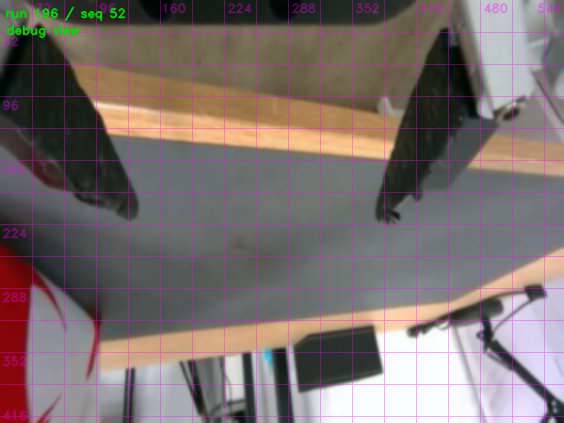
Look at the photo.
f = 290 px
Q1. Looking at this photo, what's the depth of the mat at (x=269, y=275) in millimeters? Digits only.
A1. 397

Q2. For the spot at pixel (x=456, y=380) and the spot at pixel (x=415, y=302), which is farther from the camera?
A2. spot at pixel (x=456, y=380)

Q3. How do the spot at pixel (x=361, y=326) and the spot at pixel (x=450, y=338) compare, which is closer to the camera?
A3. spot at pixel (x=361, y=326)

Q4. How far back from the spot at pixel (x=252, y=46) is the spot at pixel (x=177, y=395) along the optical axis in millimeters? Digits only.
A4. 1625

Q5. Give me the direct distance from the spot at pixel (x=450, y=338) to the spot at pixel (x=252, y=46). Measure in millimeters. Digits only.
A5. 1057

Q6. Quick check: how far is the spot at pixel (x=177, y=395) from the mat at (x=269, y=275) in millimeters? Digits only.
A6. 2711

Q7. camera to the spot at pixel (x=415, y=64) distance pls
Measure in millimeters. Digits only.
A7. 1187

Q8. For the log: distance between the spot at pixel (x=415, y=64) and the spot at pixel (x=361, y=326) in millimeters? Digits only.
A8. 868

